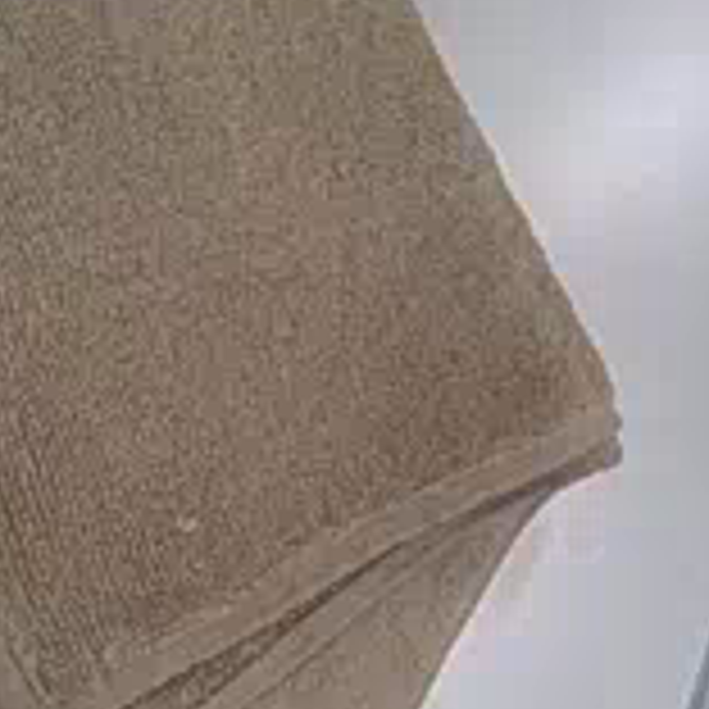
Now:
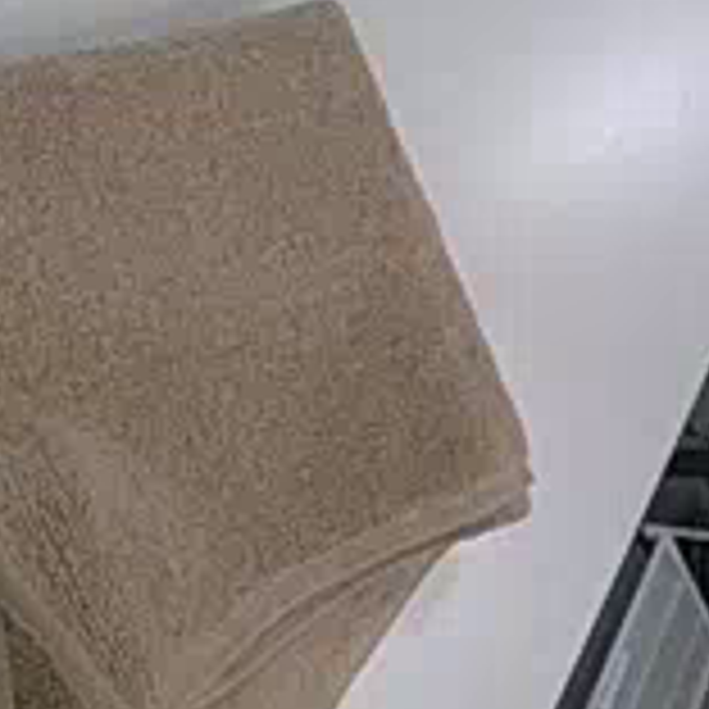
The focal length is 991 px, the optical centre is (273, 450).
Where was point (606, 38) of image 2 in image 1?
[667, 3]
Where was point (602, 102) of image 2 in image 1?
[670, 66]
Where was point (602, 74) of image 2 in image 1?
[666, 39]
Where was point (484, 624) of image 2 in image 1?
[614, 600]
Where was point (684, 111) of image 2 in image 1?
out of view
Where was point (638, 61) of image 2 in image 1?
[700, 25]
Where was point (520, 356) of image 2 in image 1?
[619, 323]
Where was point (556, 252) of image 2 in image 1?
[643, 217]
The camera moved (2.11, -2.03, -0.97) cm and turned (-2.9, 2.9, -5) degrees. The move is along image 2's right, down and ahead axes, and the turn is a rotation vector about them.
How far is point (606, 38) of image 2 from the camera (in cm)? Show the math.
In image 1: (667, 3)
Lens distortion: small
Without the rotation = (667, 3) rotated by (2.9, -2.9, 5) degrees = (658, -15)
Parallax in y = -15 - 38 = -53 px
Pixels from centre = -15 - 450 = -465 px
Depth = (focal length * move down - pixels from centre * move ahead) / parallax = (991 * (-2.03) - (-465) * (-0.97)) / (-53) = (-2011.73 - 451.05) / (-53) = -2462.78 / (-53) = 46.5 cm
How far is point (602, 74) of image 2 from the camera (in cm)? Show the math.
In image 1: (666, 39)
Lens distortion: small
Without the rotation = (666, 39) rotated by (2.9, -2.9, 5) degrees = (653, 22)
Parallax in y = 22 - 74 = -52 px
Pixels from centre = 22 - 450 = -428 px
Depth = (focal length * move down - pixels from centre * move ahead) / parallax = (991 * (-2.03) - (-428) * (-0.97)) / (-52) = (-2011.73 - 415.16) / (-52) = -2426.89 / (-52) = 46.7 cm
